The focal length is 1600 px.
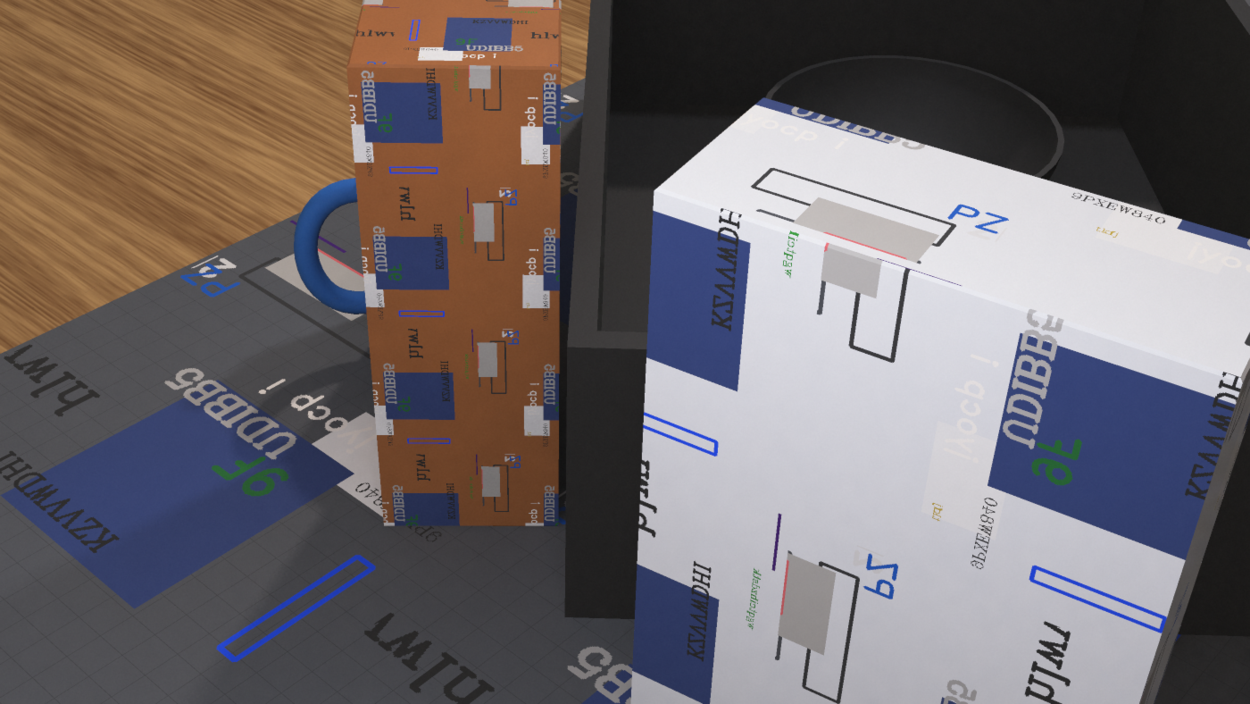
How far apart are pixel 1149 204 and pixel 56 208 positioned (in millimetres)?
1490

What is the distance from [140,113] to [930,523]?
1927 mm

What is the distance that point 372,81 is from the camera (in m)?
0.501

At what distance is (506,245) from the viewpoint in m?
0.538

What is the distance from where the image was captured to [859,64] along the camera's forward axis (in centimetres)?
84.7

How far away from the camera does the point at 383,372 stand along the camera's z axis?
0.567 metres

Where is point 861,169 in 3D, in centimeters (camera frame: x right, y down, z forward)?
(6.0, -4.6, 40.7)

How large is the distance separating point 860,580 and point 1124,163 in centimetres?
49.5

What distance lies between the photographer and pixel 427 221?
1.743ft

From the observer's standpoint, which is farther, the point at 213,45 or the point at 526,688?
the point at 213,45

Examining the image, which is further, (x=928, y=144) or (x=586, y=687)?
(x=928, y=144)

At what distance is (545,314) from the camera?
555 mm

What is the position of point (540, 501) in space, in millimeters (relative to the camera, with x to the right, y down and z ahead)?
(-32, 56, 606)

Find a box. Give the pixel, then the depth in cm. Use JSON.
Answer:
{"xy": [462, 254], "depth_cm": 53.9}

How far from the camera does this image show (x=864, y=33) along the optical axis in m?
0.863

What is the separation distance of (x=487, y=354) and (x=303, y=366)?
0.156 metres

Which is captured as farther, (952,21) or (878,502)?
(952,21)

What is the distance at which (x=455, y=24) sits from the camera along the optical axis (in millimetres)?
522
